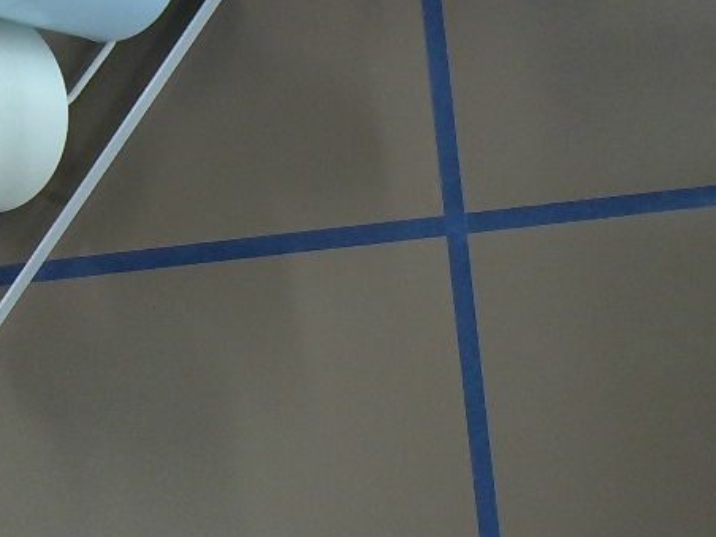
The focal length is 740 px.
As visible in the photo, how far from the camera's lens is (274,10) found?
35.4 centimetres

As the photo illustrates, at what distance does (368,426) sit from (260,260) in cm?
9.6

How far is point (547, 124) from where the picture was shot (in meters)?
0.357

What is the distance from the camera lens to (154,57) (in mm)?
351

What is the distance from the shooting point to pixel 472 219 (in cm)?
35.6

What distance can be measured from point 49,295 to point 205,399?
9.1cm

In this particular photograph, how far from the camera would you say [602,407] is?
1.173 ft

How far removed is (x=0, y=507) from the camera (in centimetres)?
35.2

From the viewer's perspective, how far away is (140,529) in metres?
0.354

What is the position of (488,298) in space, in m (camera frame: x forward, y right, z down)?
(0.356, 0.063, 0.015)

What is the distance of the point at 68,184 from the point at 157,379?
4.06 inches

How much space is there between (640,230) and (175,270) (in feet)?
0.736

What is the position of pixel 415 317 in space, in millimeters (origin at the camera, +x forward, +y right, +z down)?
(356, 28, 24)

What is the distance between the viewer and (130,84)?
1.150 ft

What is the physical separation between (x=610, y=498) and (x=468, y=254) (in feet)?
0.447

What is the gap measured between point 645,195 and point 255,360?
0.666 ft

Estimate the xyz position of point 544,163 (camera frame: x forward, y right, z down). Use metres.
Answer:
(0.357, 0.089, -0.050)

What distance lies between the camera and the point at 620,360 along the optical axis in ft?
1.174
